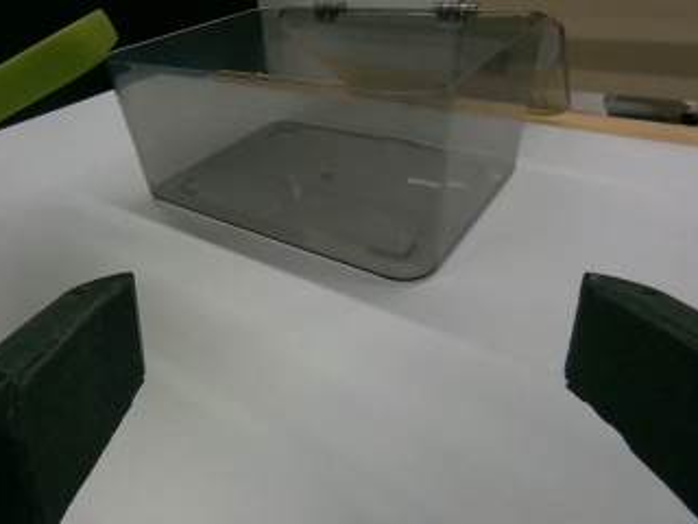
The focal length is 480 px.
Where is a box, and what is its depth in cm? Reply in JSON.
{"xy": [326, 118], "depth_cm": 21.5}
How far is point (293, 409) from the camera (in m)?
0.19
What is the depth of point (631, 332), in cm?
7.7
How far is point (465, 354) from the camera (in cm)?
20.3
